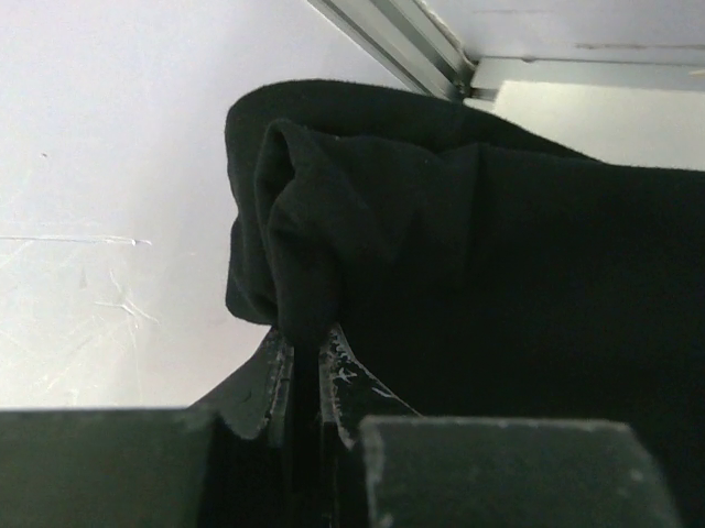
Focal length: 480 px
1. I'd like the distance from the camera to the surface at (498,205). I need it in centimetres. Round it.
16 centimetres
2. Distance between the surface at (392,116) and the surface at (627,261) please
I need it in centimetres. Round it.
9 centimetres
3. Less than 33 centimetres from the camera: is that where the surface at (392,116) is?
yes
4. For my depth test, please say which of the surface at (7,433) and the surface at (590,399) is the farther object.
the surface at (590,399)
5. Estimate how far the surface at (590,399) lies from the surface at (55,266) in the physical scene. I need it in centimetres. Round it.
23 centimetres
